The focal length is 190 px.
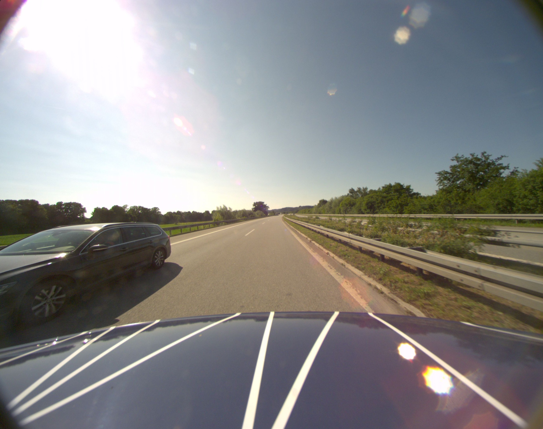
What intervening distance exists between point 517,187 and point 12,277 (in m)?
25.8

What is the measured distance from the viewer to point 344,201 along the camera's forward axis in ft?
173

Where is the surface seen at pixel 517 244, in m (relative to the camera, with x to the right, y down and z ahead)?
(4.48, 0.52, 3.50)

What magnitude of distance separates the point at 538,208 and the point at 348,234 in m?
17.2

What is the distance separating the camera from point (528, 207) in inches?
547

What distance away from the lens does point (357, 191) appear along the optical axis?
7845 cm

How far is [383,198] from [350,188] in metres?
43.3

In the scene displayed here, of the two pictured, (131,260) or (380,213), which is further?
(380,213)

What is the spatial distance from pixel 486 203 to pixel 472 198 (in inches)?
170

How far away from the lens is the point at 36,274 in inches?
119

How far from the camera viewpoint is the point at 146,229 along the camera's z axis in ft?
18.5

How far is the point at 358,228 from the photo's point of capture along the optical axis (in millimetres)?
7857

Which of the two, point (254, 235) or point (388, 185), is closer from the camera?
point (254, 235)

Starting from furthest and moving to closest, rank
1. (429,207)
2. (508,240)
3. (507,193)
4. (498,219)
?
1. (429,207)
2. (507,193)
3. (498,219)
4. (508,240)

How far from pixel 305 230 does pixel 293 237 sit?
131 inches

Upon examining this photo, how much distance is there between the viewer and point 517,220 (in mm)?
12301

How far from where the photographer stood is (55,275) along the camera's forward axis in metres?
3.06

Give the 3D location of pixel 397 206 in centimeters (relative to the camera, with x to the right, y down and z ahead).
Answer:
(1912, -149, 2924)

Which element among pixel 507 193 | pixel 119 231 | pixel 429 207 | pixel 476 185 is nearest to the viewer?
pixel 119 231

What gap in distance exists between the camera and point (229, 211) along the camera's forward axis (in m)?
56.2

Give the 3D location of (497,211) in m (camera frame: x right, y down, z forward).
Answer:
(18.19, -0.38, 15.39)

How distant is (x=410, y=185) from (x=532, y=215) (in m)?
63.7

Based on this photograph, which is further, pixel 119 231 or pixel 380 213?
pixel 380 213
